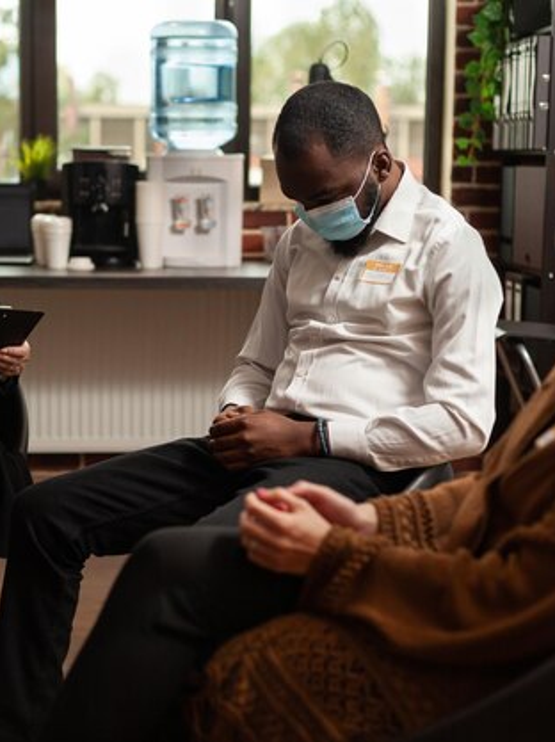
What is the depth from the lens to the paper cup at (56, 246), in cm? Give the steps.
Edges: (57, 215), (57, 270)
Real size across the line of sight ≈ 16.4 cm
Size in the image = 270 - 215 = 55 px
Focal length ≈ 1450 px
Depth = focal length * real size / size in the image = 1450 * 16.4 / 55 = 432.4 cm
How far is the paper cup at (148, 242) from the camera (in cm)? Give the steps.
Edges: (149, 221), (150, 270)
Real size across the line of sight ≈ 14.6 cm
Size in the image = sqrt((150 - 149)^2 + (270 - 221)^2) = 49 px
Depth = focal length * real size / size in the image = 1450 * 14.6 / 49 = 432.0 cm
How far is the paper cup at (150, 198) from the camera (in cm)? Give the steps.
Edges: (151, 180), (151, 219)
Real size across the line of sight ≈ 11.6 cm
Size in the image = 219 - 180 = 39 px
Depth = focal length * real size / size in the image = 1450 * 11.6 / 39 = 431.3 cm
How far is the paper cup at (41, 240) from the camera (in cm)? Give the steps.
Edges: (41, 213), (37, 266)
Real size across the line of sight ≈ 15.7 cm
Size in the image = sqrt((41 - 37)^2 + (266 - 213)^2) = 53 px
Depth = focal length * real size / size in the image = 1450 * 15.7 / 53 = 429.5 cm
